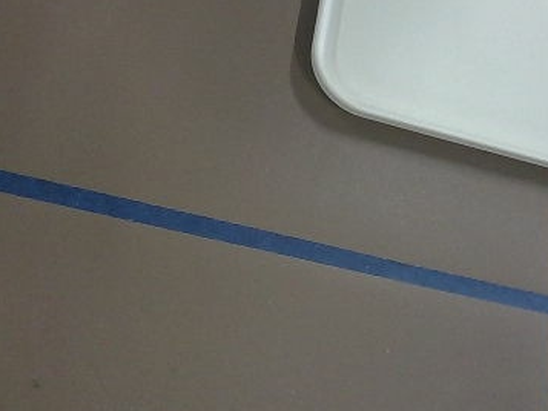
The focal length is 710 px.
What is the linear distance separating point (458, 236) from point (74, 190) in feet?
0.639

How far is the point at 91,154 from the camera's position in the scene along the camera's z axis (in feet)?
1.103

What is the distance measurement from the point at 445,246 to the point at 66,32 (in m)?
0.219

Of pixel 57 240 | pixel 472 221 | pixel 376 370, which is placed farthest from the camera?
pixel 472 221

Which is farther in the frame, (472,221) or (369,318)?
(472,221)

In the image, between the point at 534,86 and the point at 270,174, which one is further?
the point at 534,86

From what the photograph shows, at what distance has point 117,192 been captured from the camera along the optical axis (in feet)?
1.099

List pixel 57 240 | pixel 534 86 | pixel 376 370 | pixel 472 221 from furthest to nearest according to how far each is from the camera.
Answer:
pixel 534 86 → pixel 472 221 → pixel 376 370 → pixel 57 240

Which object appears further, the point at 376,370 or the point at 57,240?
the point at 376,370

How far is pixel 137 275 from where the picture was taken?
32.8cm

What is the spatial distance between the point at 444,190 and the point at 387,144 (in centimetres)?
3.9

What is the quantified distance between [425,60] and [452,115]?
0.114 ft

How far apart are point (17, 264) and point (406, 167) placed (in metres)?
0.197

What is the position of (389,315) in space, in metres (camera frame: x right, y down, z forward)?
(0.057, 0.054, 0.354)

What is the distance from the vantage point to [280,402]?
330mm

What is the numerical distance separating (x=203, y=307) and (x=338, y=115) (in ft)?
0.403

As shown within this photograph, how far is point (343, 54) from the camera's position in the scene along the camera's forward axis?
0.381 m

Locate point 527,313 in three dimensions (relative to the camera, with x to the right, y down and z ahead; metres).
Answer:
(0.133, 0.057, 0.374)

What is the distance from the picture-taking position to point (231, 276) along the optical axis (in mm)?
339

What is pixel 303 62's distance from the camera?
37.7cm

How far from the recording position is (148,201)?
1.107ft

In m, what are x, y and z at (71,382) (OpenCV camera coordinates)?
(-0.086, 0.075, 0.310)

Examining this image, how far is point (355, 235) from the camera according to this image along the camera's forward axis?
36.0 cm
